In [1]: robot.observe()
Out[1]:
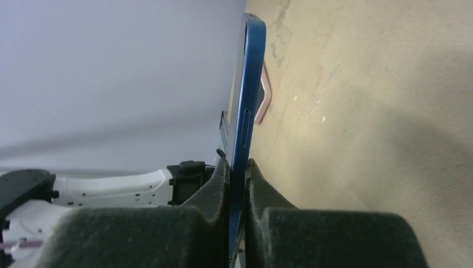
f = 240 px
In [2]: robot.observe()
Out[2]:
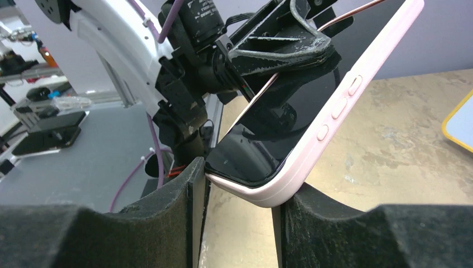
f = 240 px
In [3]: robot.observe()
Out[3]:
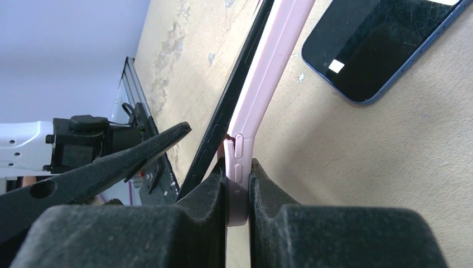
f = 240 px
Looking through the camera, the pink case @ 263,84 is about 8.7 centimetres away.
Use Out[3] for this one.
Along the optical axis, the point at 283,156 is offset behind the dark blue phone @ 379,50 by 6.4 centimetres.
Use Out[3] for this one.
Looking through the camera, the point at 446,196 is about 12.1 centimetres away.
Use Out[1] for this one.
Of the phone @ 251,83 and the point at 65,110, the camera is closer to the phone @ 251,83.
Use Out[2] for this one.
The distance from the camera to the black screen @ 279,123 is 11.9 centimetres.
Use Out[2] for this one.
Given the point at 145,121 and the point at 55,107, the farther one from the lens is the point at 55,107.
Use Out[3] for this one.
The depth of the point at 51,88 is 59.4 centimetres.
